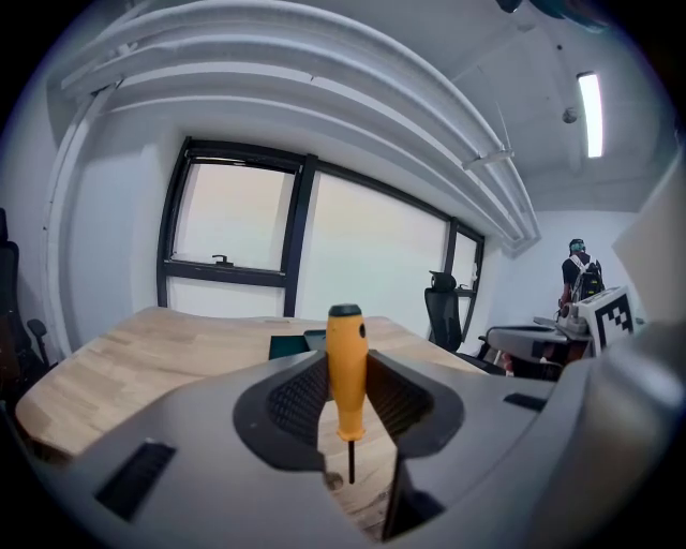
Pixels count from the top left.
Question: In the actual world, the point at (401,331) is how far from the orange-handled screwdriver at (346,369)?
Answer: 788 millimeters

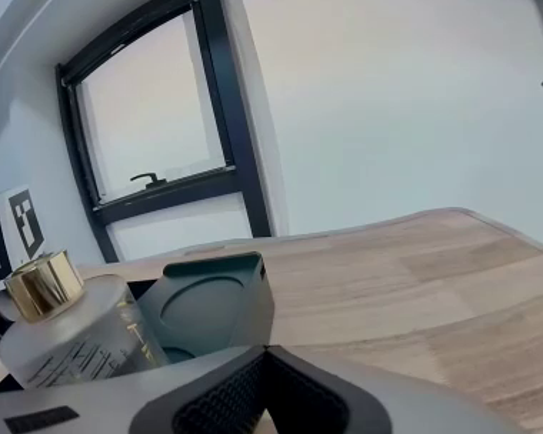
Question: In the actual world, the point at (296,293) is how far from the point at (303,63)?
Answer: 778 millimeters

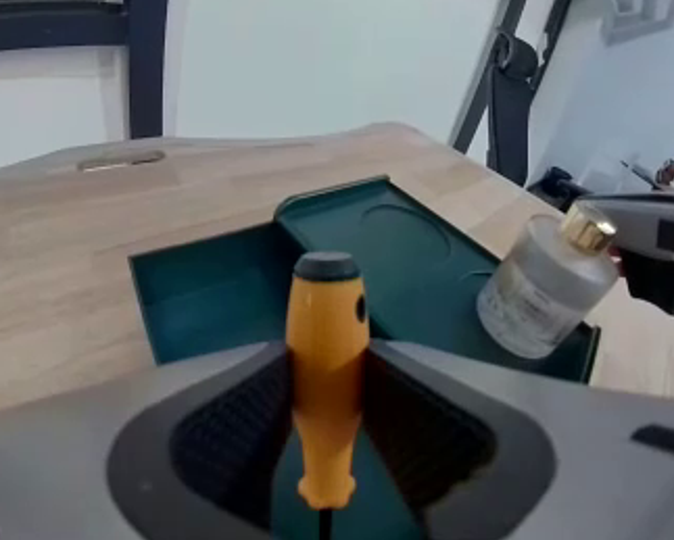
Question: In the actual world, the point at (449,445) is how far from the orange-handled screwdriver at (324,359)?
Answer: 49 millimeters

